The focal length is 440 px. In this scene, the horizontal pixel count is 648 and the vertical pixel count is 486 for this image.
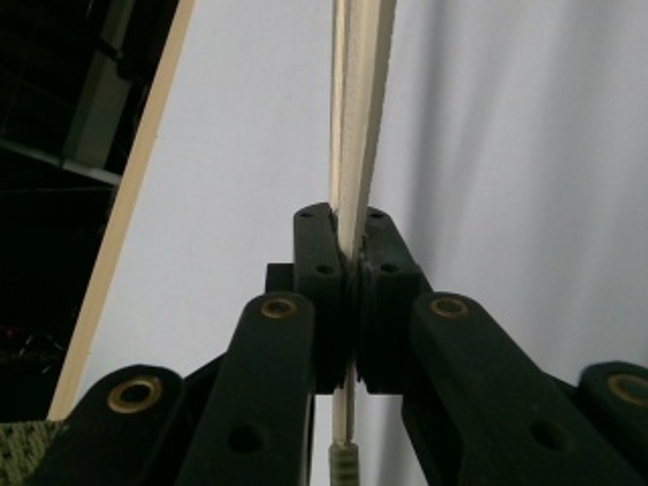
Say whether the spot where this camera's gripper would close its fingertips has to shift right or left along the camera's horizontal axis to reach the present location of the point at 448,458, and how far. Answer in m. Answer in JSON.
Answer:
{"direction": "right", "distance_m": 0.018}

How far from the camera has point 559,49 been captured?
0.542ft

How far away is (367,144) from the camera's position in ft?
0.26

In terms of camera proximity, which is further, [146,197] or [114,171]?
[114,171]

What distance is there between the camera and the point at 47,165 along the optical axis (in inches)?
62.58

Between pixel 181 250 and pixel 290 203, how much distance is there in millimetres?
115

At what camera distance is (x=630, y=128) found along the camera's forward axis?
14.5 centimetres

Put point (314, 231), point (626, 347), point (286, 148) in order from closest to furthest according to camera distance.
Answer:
point (314, 231)
point (626, 347)
point (286, 148)

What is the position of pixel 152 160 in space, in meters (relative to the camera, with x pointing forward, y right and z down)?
(0.384, -0.152, -0.073)

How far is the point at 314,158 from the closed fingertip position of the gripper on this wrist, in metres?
0.14

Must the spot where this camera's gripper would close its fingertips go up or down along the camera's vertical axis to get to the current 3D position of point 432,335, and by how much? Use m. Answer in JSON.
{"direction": "down", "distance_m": 0.019}

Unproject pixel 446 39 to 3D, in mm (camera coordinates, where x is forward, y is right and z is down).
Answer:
(199, 55, -92)

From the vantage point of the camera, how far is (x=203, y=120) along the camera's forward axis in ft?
1.10

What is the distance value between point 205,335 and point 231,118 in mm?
149

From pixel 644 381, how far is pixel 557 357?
0.09m

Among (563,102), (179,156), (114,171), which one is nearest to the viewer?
(563,102)

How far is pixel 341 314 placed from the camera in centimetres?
8.8

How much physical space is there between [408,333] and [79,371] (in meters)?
0.46

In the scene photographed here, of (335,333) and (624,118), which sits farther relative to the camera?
(624,118)

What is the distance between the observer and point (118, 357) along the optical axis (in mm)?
348

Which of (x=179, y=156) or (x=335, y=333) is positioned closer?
(x=335, y=333)

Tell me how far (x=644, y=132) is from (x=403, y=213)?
87mm

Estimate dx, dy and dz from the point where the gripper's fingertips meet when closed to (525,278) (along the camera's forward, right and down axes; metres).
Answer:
(0.046, 0.068, 0.017)

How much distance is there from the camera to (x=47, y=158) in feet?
5.19

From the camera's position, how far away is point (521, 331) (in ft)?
0.50

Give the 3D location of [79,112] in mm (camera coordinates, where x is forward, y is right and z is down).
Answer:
(1627, -925, -495)

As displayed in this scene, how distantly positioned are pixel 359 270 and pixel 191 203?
25.5 centimetres
